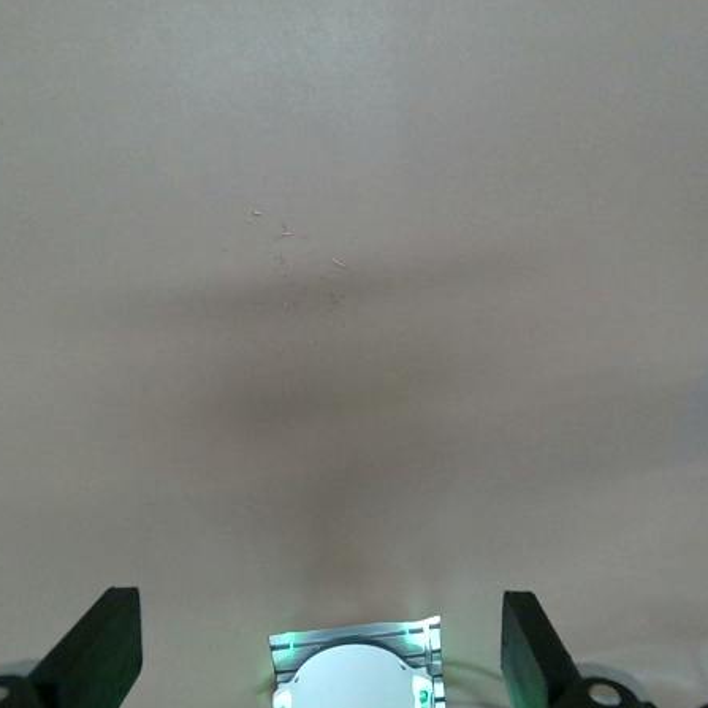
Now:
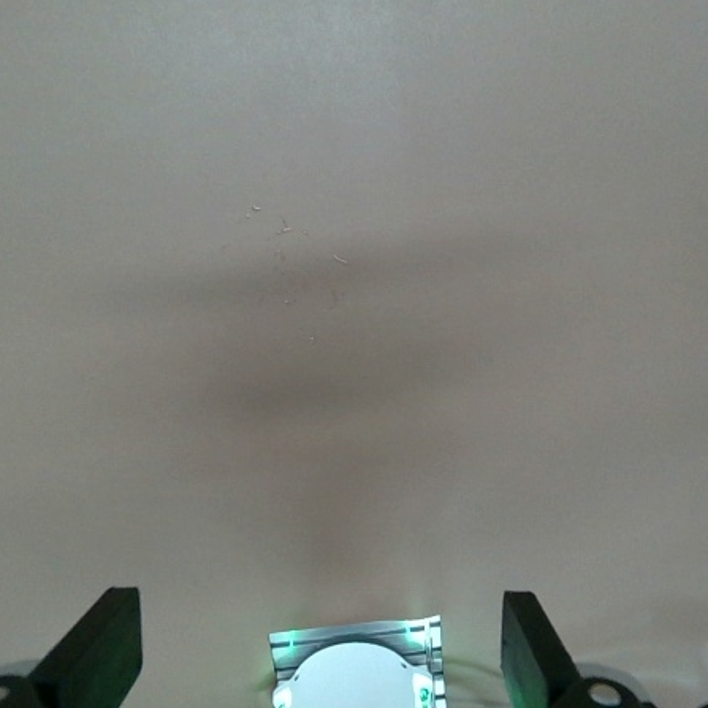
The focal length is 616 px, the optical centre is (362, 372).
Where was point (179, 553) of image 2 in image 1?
[180, 555]
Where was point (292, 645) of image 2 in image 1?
[292, 647]
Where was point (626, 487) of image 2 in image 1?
[622, 488]
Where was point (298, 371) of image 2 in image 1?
[298, 373]
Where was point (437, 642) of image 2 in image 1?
[437, 644]
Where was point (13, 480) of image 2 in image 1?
[16, 482]
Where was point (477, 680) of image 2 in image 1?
[477, 682]
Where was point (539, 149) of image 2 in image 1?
[533, 154]
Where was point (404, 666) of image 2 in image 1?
[404, 667]
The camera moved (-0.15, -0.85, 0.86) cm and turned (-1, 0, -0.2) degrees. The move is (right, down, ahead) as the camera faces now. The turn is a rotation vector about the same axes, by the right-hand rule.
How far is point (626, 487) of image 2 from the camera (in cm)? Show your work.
Same point in image 1: (622, 488)
Lens distortion: small
With the camera's turn undone = (622, 488) rotated by (1, 0, 0.2) degrees = (621, 478)
Disparity in y = 478 - 487 = -9 px, too small to triangulate
Depth by eye: about 64.1 cm
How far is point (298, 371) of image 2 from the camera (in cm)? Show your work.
Same point in image 1: (298, 373)
Lens distortion: small
With the camera's turn undone = (298, 373) rotated by (1, 0, 0.2) degrees = (298, 362)
Disparity in y = 362 - 371 = -9 px, too small to triangulate
Depth by eye: about 56.9 cm
